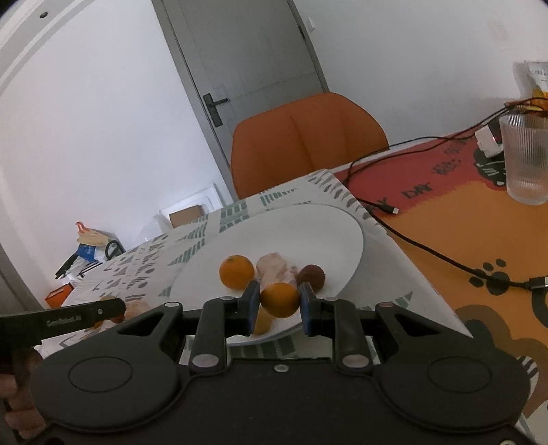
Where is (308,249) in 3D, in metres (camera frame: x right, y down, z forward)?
(0.029, 0.026, 0.277)

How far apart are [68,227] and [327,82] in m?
2.332

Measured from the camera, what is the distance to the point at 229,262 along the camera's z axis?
260 millimetres

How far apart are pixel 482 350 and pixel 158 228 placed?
177.6cm

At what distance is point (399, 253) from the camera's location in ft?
0.700

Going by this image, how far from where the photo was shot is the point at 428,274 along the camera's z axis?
201mm

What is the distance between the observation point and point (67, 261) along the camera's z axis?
158.7 centimetres

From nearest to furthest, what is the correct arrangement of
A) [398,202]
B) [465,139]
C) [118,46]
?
1. [398,202]
2. [465,139]
3. [118,46]

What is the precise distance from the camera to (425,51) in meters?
0.588

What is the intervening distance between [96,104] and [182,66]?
69.4 centimetres

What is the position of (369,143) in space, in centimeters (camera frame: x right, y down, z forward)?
(26.0, -24.5, 69.8)

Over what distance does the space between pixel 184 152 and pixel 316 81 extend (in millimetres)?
1011

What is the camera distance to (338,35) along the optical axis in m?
1.040

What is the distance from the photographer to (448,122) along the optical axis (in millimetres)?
669

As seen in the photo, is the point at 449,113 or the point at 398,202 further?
the point at 449,113

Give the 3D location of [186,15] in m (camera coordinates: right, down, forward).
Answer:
(-0.629, -1.392, 1.172)

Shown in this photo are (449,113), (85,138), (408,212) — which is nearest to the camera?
(408,212)

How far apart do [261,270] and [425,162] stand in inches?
13.95

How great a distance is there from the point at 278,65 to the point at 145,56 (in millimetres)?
916

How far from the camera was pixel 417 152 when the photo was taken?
0.455 meters

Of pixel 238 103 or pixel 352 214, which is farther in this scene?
pixel 238 103

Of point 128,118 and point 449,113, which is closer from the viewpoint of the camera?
point 449,113

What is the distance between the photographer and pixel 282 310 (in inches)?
4.64
